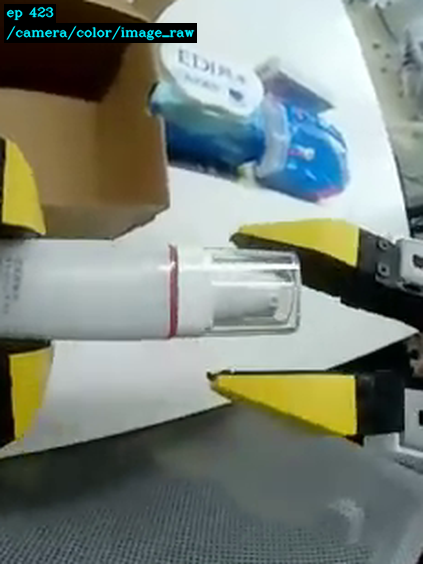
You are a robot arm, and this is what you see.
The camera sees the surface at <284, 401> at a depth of 121 mm.
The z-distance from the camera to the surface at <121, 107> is 261 mm.
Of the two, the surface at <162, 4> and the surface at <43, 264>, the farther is the surface at <162, 4>.
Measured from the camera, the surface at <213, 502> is 240 mm away.
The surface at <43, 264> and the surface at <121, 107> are 205 mm apart.
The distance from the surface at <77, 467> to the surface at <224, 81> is 337 mm.
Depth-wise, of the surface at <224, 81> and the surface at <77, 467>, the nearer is the surface at <77, 467>.
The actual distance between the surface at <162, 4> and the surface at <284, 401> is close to 280 mm.
